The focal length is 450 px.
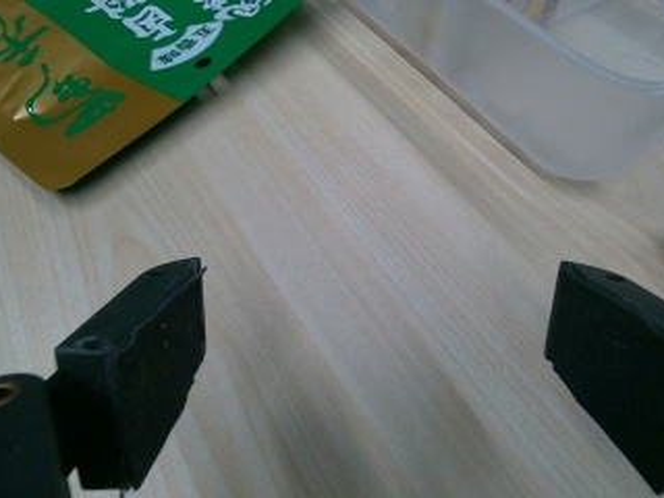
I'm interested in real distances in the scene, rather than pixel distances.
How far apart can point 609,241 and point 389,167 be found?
0.082 m

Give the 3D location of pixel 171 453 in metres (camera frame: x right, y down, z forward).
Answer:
(-0.043, 0.055, 0.121)

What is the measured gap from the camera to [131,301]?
74 millimetres

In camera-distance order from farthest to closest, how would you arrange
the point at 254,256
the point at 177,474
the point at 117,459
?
1. the point at 254,256
2. the point at 177,474
3. the point at 117,459

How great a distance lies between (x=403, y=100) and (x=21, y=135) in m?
0.155

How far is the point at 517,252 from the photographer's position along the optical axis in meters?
0.154

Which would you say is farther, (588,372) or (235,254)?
(235,254)

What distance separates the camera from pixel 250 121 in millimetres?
187

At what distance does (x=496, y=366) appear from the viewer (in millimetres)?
133

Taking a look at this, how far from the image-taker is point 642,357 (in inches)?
2.80

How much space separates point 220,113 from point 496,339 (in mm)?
140

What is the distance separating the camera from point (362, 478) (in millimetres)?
118

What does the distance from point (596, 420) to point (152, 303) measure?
8.1cm

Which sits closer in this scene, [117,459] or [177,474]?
[117,459]

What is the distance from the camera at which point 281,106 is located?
192 mm

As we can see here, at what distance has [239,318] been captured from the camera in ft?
0.463

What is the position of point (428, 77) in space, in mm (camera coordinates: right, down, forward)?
(43, -76, 201)

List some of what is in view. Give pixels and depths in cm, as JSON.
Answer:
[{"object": "packet", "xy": [48, 115], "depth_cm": 18.1}]
